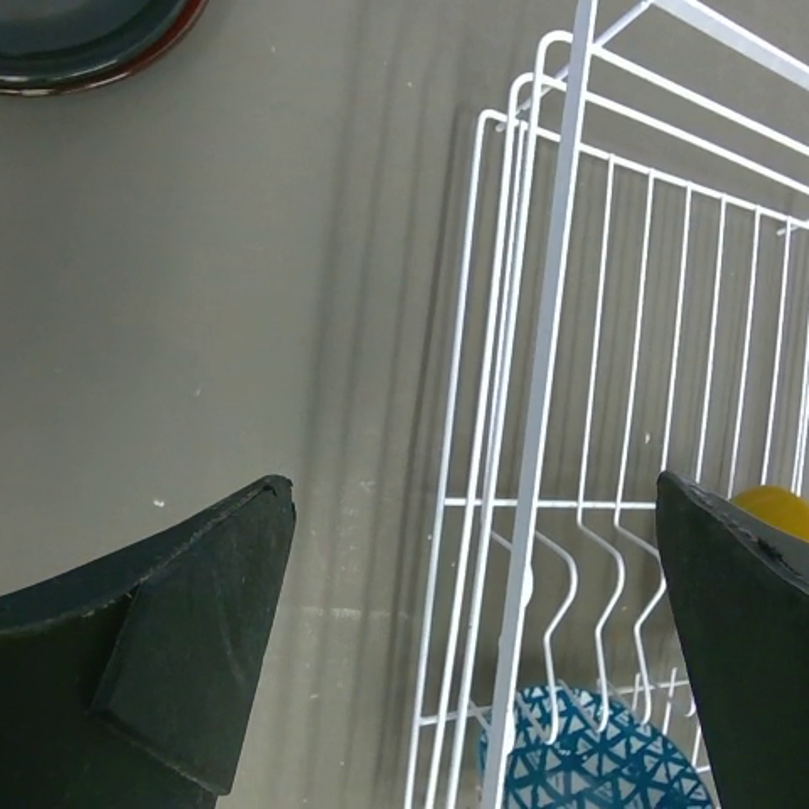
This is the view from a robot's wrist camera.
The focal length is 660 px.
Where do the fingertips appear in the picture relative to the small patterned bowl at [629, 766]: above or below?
above
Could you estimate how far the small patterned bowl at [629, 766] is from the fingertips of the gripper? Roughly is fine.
9 in
